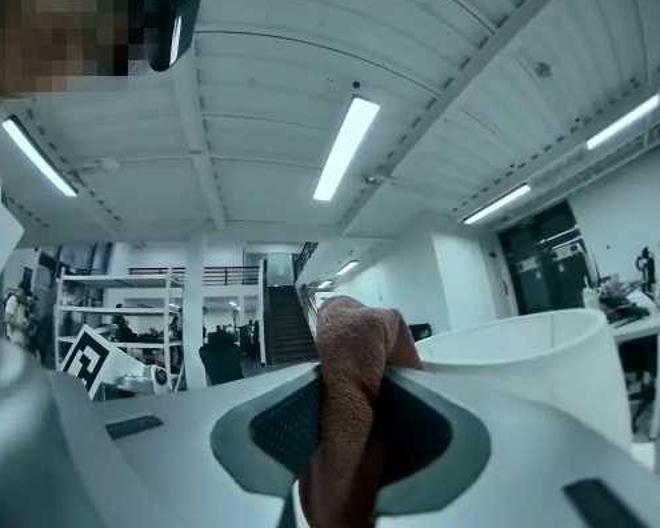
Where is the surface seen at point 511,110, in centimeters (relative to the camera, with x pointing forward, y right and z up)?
(129.5, 182.9, 164.3)

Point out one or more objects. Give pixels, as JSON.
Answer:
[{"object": "cloth", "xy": [348, 466]}]

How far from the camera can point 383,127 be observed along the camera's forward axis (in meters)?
1.751

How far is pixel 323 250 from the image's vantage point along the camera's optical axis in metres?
4.510

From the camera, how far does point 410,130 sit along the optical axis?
1.758 m

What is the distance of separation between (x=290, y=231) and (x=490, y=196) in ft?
11.338

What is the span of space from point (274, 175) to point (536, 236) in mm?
5036

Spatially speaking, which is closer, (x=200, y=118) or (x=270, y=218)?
(x=200, y=118)

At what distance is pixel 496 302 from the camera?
3.174 m

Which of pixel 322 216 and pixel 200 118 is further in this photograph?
pixel 322 216

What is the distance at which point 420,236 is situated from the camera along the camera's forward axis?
3357mm

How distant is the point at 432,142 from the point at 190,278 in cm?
366.6

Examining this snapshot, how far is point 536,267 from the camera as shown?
9.686 ft

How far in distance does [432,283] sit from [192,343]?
373.6 cm

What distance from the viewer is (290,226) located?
3.473m

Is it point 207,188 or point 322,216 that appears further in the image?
point 322,216

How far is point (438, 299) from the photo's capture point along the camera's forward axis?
297.3 cm

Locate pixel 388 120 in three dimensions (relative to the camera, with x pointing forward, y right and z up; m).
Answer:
(1.671, 0.540, 1.404)
